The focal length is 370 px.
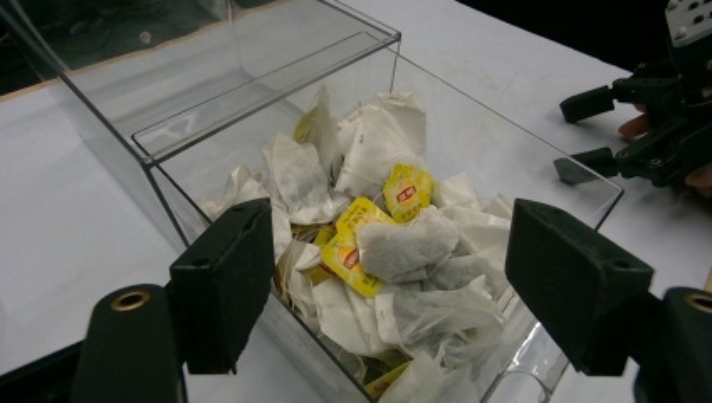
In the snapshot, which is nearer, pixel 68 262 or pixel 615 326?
pixel 615 326

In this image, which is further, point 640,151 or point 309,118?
point 640,151

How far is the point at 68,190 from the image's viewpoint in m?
0.26

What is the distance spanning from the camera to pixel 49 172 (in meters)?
0.27

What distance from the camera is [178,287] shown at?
0.221 feet

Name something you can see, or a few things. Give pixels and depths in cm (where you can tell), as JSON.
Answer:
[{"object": "tea bags", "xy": [403, 252], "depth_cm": 17.1}, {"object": "clear lid panel", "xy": [252, 93]}]

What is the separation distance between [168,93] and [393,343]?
1.002ft

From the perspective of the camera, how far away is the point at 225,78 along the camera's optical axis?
0.35 m

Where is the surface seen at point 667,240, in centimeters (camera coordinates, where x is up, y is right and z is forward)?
(-2.9, 23.3, 27.1)

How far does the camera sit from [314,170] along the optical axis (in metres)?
0.20

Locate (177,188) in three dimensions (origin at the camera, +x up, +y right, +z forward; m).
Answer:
(0.005, -0.069, 0.139)

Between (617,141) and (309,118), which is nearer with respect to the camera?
(309,118)

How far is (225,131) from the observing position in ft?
0.52

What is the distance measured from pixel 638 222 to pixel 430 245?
0.21m

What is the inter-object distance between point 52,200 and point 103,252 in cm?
6.5

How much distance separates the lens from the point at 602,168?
0.884 feet

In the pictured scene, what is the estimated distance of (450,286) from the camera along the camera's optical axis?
0.18 m

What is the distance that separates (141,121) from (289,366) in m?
0.24
